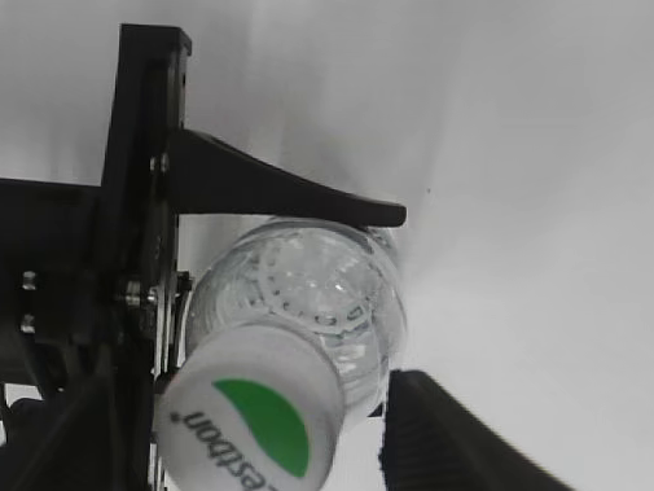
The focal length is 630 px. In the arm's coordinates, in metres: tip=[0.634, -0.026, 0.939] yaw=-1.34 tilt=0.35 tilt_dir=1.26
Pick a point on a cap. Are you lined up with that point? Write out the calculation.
Cap: pixel (250, 439)
Going straight down, the gripper lands at: (249, 420)
Gap right in the picture ≈ 0.004 m
Gap up in the picture ≈ 0.005 m (measured parallel to the ground, though from here the point appears below the landing spot)
Picture right, in the arm's axes = (cos(yaw), sin(yaw)) = (cos(-1.34), sin(-1.34)) = (0.229, -0.973)
Picture up, in the arm's axes = (-sin(yaw), cos(yaw)) = (0.973, 0.229)
Move = gap right × picture right + gap up × picture up = 0.004 × (0.229, -0.973) + 0.005 × (0.973, 0.229) = (0.006, -0.003) m
Goal = tip + move = (0.634, -0.026) + (0.006, -0.003) = (0.640, -0.029) m
Length of the move = √(0.006² + (-0.003)²) = 0.007 m
Lined up (within 0.02 m)? 0.007 < 0.02, so yes
